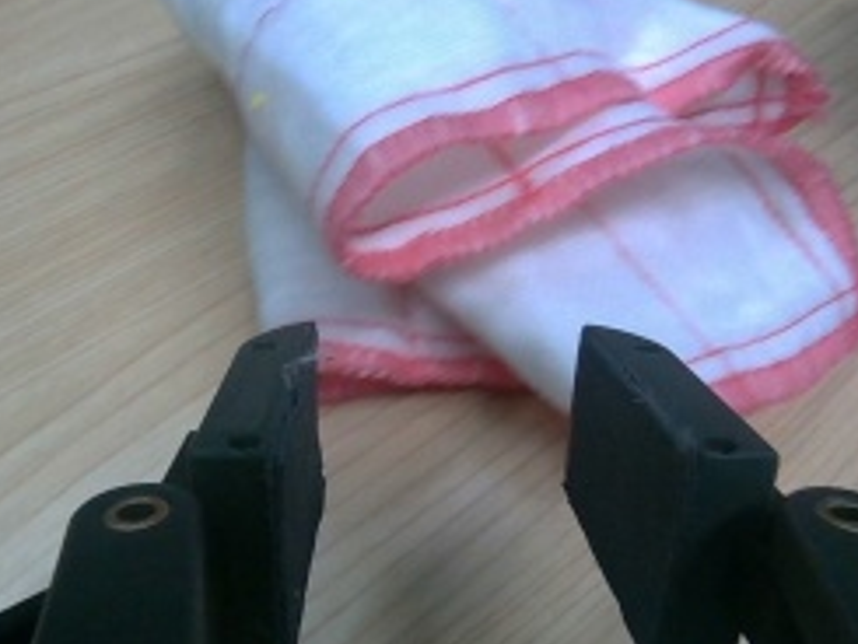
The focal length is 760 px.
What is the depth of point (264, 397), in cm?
8.3
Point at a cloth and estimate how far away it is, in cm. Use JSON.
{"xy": [530, 176], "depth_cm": 12.7}
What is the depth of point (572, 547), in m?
0.134
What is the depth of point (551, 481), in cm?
14.0
